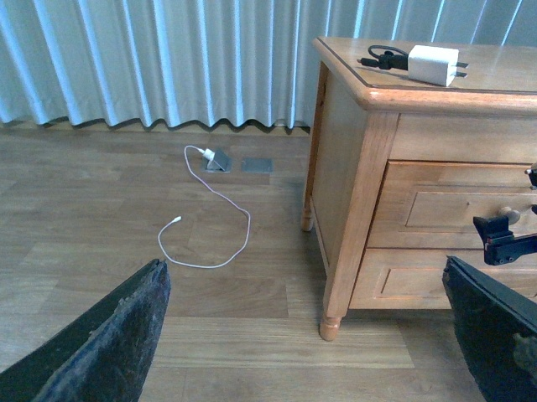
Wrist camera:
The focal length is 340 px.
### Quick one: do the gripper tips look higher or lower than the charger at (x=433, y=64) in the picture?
lower

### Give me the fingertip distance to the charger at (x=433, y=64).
0.363 m

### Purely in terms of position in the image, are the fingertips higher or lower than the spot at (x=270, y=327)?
higher

